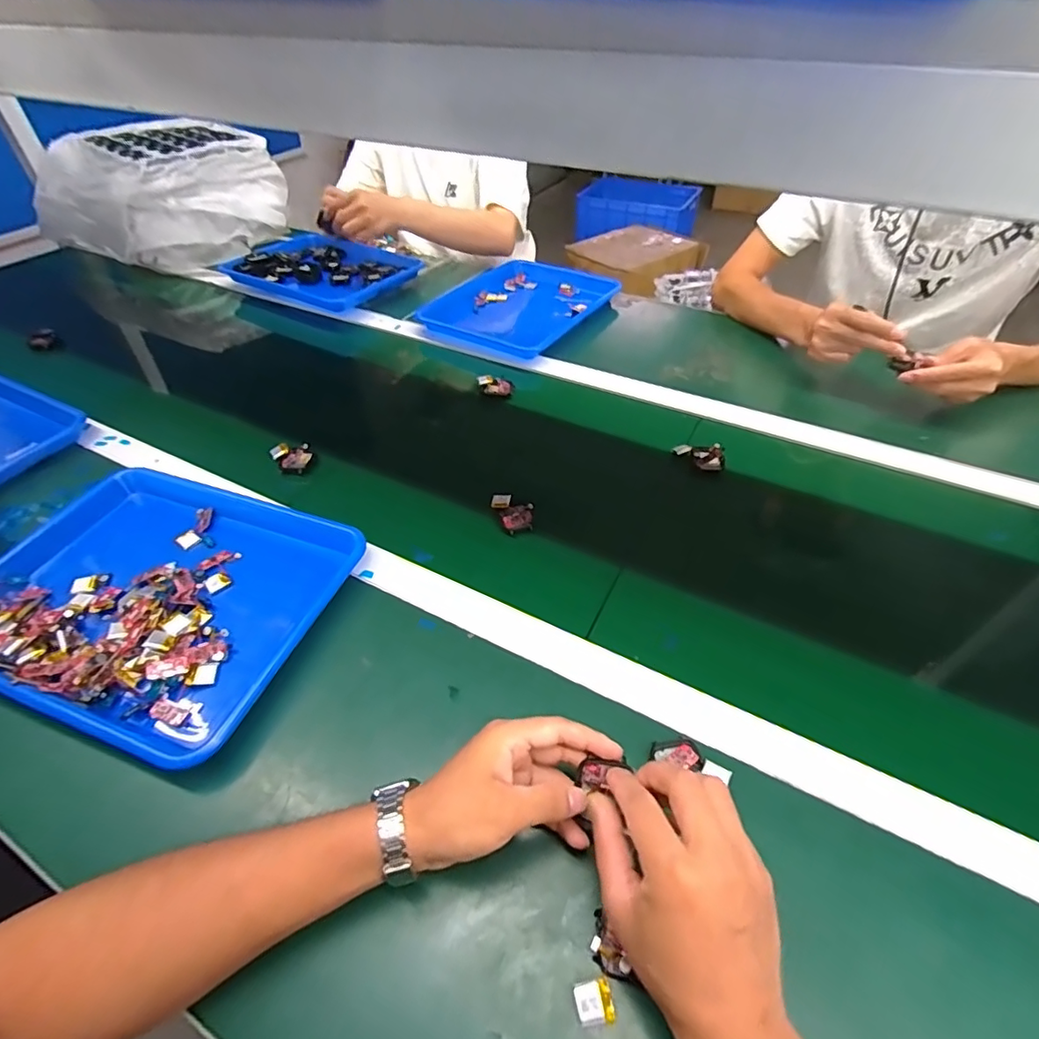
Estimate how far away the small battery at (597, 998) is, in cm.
31.3
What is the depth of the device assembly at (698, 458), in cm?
65.7
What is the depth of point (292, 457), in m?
0.653
